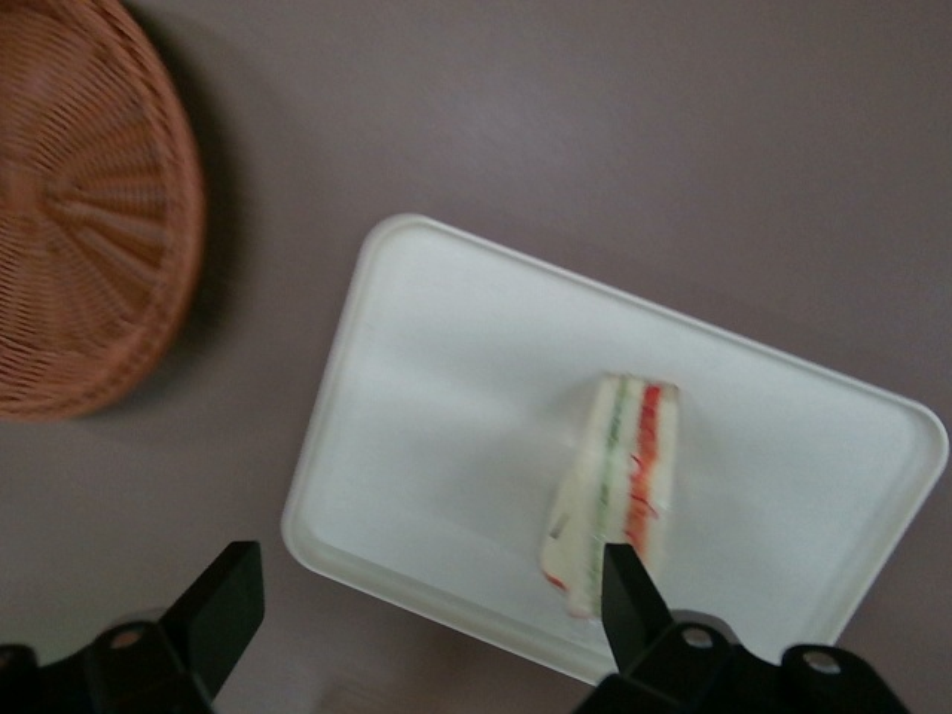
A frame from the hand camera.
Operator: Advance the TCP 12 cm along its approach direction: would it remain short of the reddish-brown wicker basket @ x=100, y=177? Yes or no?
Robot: yes
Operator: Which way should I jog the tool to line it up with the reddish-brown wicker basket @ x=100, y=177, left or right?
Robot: Left, no doubt.
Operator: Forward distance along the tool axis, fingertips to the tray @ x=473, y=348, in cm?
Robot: Roughly 22.1 cm ahead of the tips.
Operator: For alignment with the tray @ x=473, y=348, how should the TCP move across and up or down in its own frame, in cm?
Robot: It's 0.9 cm right and 2.7 cm up in the gripper's frame.
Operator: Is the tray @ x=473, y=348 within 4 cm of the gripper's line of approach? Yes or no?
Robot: yes
